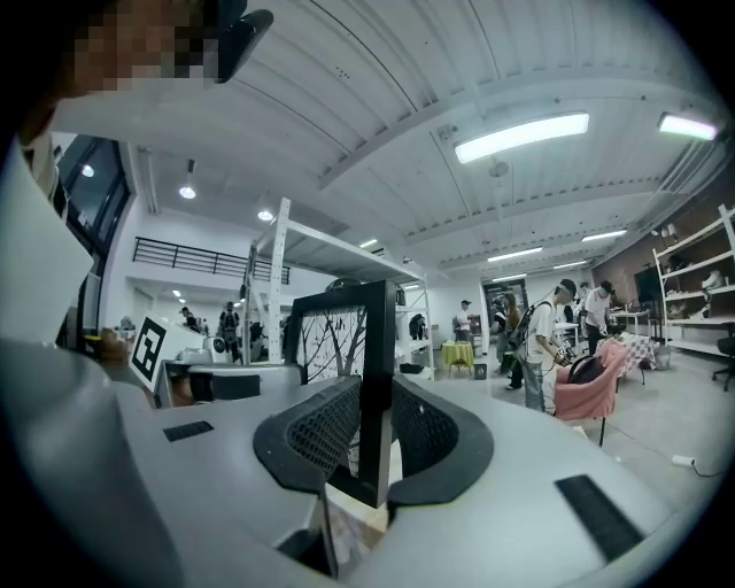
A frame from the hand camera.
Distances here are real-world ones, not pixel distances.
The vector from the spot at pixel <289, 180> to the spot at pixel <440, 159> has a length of 1.72 metres.
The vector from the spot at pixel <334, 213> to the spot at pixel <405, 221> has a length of 1.21 metres.
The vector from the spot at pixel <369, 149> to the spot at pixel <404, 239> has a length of 2.07 metres.
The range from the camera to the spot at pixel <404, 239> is 3.25 metres.
